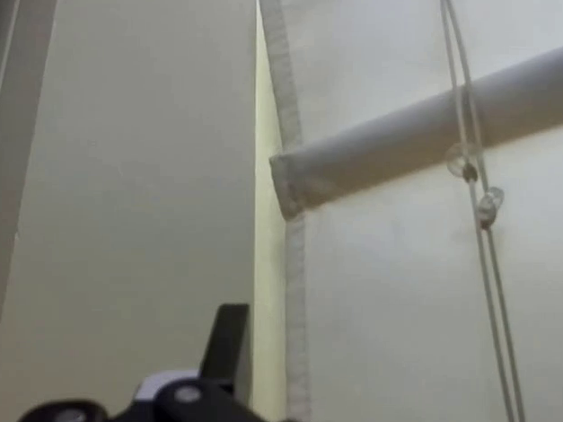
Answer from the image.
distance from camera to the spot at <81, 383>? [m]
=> about 0.261 m
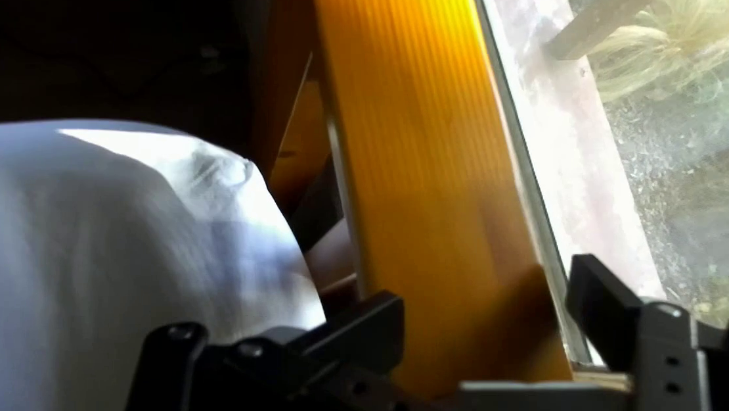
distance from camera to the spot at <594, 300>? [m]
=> about 0.141 m
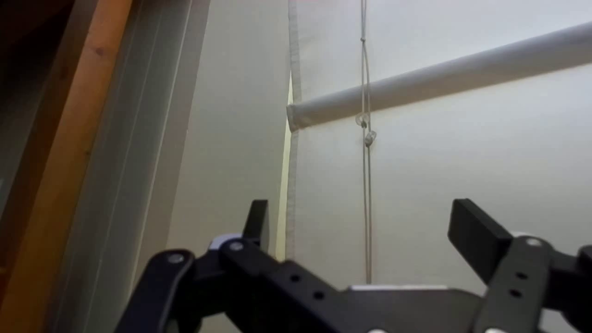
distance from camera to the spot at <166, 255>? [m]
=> about 0.107 m
